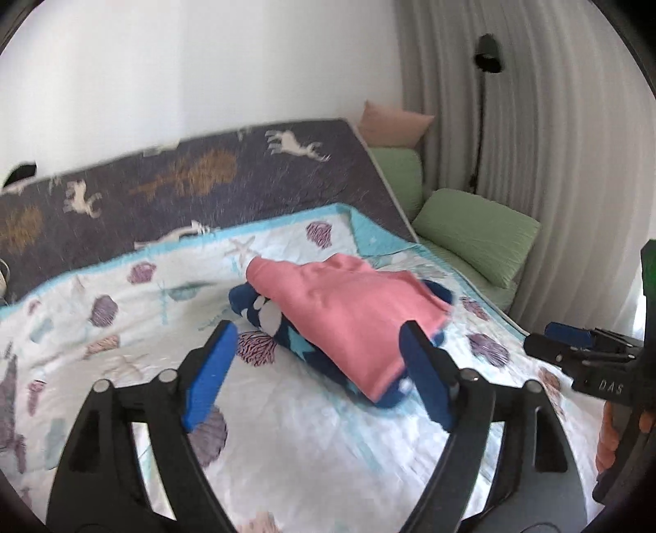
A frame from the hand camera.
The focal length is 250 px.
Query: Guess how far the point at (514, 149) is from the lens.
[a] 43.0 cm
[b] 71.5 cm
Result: [b] 71.5 cm
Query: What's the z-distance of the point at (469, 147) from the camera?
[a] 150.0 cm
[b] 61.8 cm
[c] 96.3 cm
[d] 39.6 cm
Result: [c] 96.3 cm
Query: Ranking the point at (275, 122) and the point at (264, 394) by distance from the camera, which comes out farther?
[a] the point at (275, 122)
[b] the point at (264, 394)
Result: [a] the point at (275, 122)
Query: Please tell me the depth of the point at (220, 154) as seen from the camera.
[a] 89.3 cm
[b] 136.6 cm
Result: [a] 89.3 cm
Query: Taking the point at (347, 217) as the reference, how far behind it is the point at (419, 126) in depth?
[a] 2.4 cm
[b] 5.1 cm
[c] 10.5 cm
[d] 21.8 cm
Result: [d] 21.8 cm
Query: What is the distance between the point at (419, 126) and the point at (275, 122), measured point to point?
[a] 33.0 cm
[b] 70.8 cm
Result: [b] 70.8 cm
